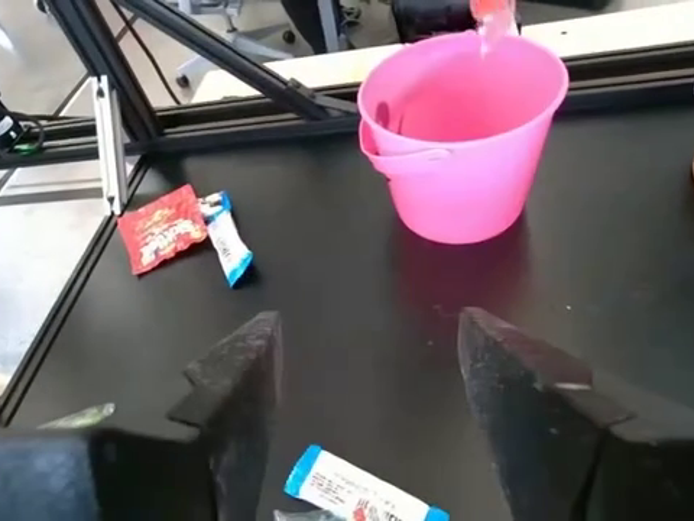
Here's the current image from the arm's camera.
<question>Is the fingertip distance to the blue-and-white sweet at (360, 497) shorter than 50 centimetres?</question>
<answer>yes</answer>
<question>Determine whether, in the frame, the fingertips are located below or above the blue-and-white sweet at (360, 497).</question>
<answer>above</answer>
